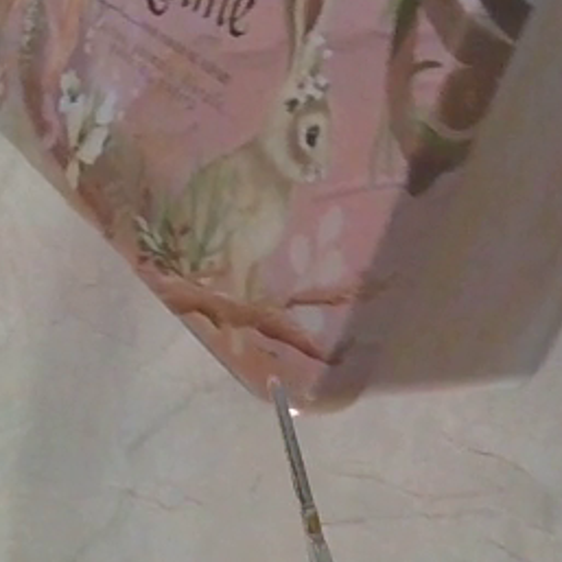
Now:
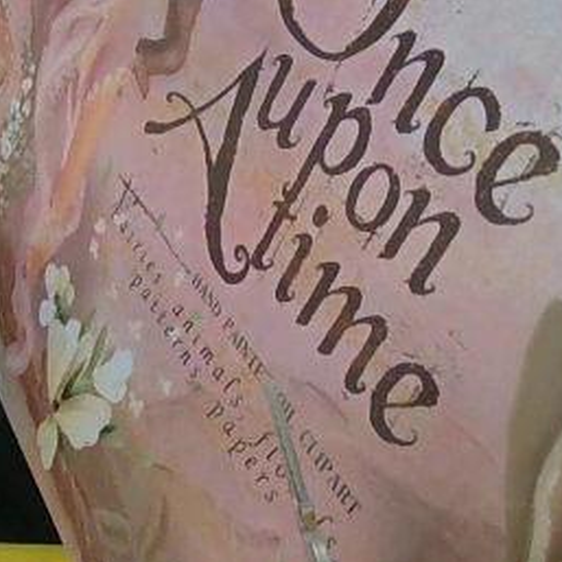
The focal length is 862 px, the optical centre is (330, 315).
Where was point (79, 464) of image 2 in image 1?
[93, 171]
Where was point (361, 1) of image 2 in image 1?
out of view
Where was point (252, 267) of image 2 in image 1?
[170, 0]
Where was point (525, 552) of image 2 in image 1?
[295, 41]
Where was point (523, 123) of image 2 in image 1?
out of view
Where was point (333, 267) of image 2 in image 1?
out of view
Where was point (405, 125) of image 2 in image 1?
out of view
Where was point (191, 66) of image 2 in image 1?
out of view
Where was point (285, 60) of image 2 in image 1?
out of view
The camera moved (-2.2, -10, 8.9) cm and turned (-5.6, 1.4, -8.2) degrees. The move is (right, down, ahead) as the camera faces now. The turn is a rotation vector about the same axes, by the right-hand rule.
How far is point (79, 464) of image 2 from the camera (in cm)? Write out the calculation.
Same point in image 1: (93, 171)
Lens distortion: small
Without the rotation = (93, 171) rotated by (5.6, -1.4, 8.2) degrees = (94, 46)
Shift in y = 46 − 464 = -418 px
Pixels from centre = 46 − 315 = -269 px
Depth = (focal length × move down − pixels from centre × move ahead) ÷ shift = (862 × (-10) − (-269) × 8.9) ÷ (-418) = (-8620 − (-2394.1)) ÷ (-418) = -6225.9 ÷ (-418) = 14.9 cm
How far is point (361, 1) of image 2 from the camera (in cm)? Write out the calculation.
Same point in image 1: out of view, so can't triangulate
Depth by eye ≈ 10.7 cm
